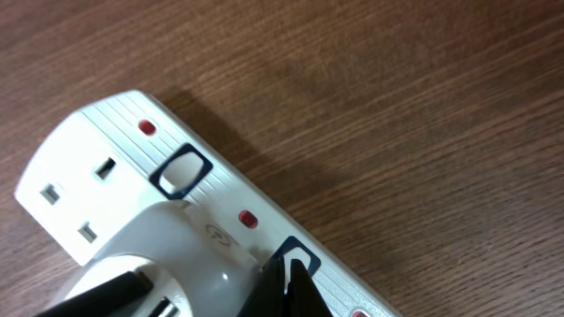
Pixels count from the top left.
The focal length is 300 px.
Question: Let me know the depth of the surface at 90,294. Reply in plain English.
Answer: Maybe 6.9 cm.

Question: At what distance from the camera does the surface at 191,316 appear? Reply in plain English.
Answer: Somewhere near 7.6 cm.

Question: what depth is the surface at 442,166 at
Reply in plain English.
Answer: Roughly 12.8 cm.

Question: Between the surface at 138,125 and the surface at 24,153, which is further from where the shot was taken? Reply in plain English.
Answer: I think the surface at 24,153.

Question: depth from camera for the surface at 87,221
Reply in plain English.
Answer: 11.7 cm, roughly.

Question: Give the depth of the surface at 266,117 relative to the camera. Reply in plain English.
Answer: Somewhere near 13.9 cm.

